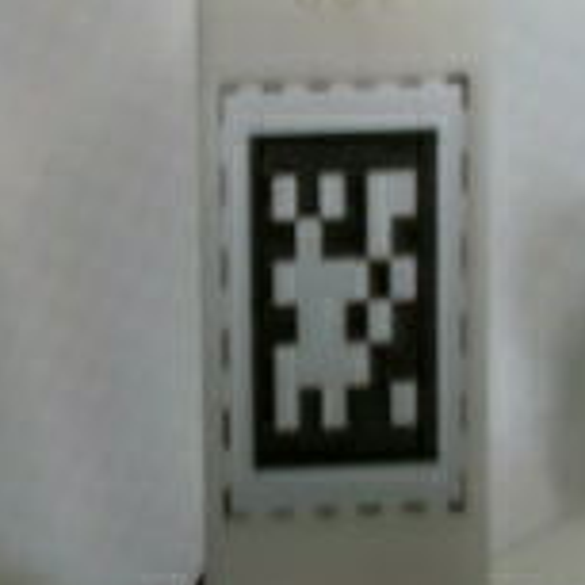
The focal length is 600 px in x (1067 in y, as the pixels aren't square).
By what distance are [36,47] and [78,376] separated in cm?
4.6

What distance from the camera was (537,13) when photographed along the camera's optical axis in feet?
0.499

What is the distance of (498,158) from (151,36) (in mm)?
89

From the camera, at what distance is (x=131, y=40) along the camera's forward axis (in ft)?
0.481

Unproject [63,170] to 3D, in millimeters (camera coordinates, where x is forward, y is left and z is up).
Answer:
(149, 56, 17)

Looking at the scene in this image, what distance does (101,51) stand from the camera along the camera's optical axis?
0.146 m

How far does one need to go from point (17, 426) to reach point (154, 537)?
38 mm

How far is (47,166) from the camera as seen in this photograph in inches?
5.84

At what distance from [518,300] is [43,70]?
0.123 meters

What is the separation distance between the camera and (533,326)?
0.159m

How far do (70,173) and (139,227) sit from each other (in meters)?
0.018

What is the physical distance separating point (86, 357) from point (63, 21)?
0.046 metres

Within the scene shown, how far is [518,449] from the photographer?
6.37 inches

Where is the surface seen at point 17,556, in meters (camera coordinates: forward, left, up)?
(0.157, 0.071, -0.039)

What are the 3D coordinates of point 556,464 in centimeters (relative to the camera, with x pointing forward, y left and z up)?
(16.3, -7.2, -2.6)

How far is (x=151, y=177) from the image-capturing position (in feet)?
0.494

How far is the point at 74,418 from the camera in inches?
6.12

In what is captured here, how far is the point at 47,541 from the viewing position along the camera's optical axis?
0.158 metres
